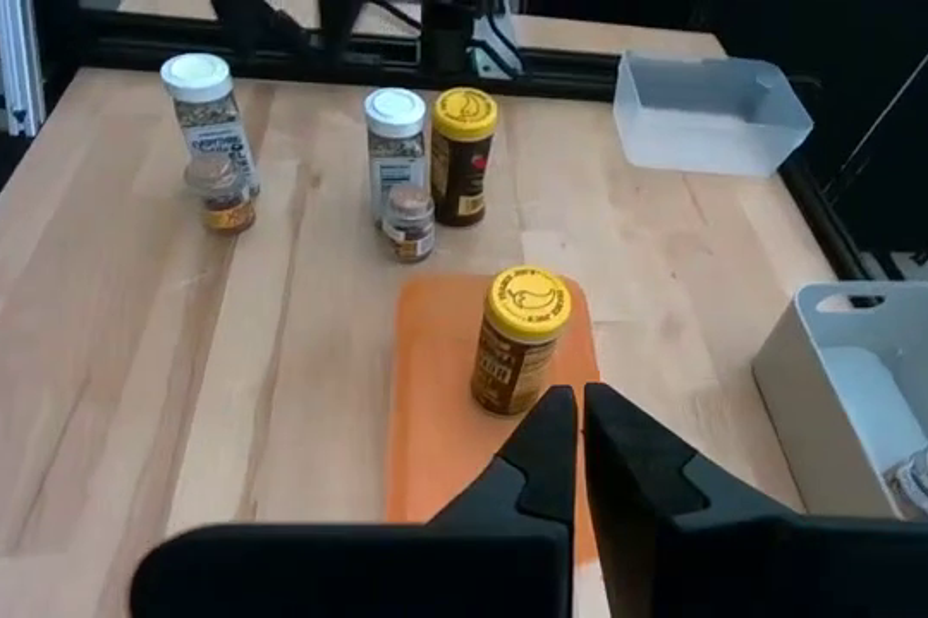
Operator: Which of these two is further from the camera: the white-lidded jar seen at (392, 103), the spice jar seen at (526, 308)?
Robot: The white-lidded jar
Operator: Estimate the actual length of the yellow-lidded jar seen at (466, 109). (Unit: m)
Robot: 0.11 metres
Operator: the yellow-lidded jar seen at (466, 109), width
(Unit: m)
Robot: 0.04 metres
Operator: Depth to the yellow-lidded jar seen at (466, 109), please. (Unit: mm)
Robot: 416 millimetres
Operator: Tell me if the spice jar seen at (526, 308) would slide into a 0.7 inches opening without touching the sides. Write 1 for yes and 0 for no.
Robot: 0
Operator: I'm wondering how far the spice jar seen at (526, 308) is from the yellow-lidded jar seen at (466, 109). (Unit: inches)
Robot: 7 inches
